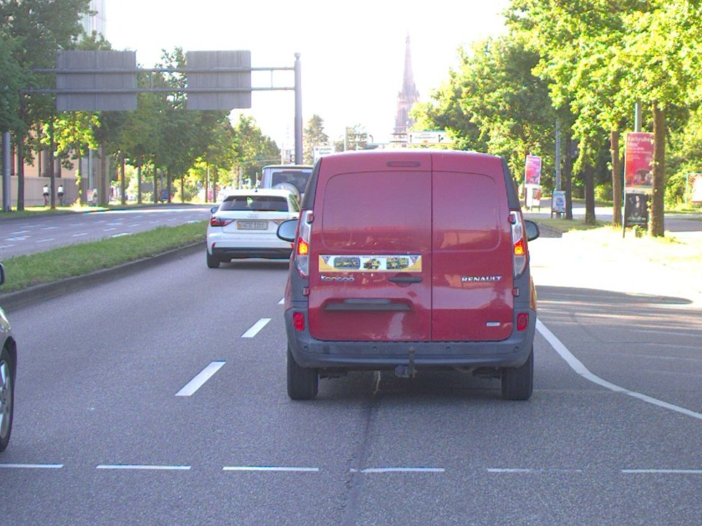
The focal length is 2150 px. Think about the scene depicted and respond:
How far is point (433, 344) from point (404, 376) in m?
0.28

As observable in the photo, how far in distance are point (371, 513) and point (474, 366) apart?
13.2 ft

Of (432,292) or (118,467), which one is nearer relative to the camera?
(118,467)

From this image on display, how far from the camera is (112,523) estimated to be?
9944 mm

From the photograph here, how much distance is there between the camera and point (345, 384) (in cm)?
1478

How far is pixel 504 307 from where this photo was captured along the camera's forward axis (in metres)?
14.3

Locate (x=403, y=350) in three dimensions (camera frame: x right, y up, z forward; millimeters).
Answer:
(347, -573, 14213)

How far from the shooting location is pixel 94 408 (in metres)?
15.0

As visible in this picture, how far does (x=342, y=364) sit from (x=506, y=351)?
1.09 metres

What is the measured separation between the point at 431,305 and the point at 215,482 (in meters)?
3.24

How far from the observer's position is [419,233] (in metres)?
14.3

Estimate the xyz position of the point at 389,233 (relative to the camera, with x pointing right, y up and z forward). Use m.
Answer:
(0.26, 0.19, 14.29)

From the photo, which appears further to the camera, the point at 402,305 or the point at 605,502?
the point at 402,305

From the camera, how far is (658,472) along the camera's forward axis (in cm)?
1176

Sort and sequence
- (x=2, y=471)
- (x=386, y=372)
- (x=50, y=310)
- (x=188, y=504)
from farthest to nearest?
(x=50, y=310), (x=386, y=372), (x=2, y=471), (x=188, y=504)

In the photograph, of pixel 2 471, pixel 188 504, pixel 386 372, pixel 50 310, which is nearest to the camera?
pixel 188 504

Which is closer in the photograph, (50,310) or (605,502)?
(605,502)

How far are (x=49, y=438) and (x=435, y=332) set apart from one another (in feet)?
8.84

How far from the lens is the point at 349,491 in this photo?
11087 mm

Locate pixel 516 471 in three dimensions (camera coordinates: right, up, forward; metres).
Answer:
(0.91, -1.14, 11.80)

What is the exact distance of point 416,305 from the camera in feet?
46.8

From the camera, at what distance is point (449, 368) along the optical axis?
46.7 feet

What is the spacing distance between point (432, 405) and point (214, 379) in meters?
2.60
